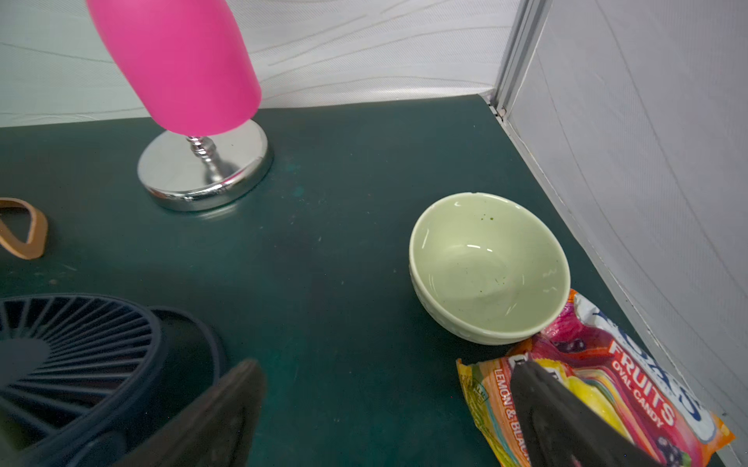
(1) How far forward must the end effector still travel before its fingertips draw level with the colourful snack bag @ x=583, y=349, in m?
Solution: Close to 0.06 m.
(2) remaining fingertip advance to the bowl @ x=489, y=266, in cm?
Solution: Approximately 14 cm.
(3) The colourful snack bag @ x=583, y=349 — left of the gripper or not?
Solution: Nope.
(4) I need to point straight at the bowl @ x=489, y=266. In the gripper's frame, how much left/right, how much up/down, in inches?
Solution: To center the bowl @ x=489, y=266 on the tool axis, the gripper moves 4 in to the right and 2 in down.
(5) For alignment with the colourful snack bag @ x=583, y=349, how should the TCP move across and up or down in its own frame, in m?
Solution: It's 0.13 m to the right and 0.05 m down.
